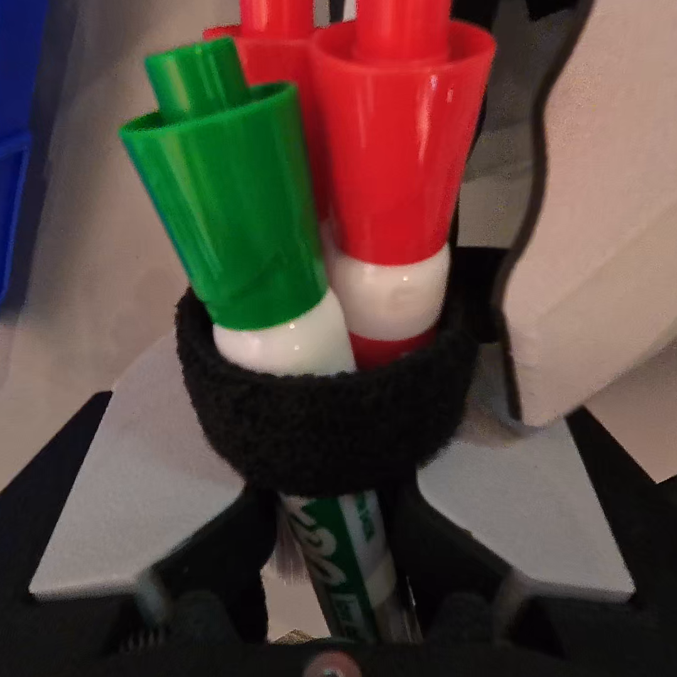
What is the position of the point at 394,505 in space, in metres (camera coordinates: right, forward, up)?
(0.009, 0.080, -0.026)

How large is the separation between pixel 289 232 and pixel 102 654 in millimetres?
51

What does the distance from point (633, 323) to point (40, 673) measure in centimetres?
7.7

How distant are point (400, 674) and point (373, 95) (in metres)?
0.06

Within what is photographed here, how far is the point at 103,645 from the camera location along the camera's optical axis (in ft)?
0.19

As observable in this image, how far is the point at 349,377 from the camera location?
0.199 ft

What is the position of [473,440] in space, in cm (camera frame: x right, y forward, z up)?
(2.2, 8.2, -1.7)

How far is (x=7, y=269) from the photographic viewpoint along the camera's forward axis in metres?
0.20

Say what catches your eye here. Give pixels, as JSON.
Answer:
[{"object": "black fabric band", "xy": [319, 422]}]

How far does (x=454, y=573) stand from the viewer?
73mm

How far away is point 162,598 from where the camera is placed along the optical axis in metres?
0.07

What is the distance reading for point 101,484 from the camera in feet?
0.25

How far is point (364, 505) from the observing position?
0.251 ft

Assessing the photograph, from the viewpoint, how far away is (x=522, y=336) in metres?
0.07
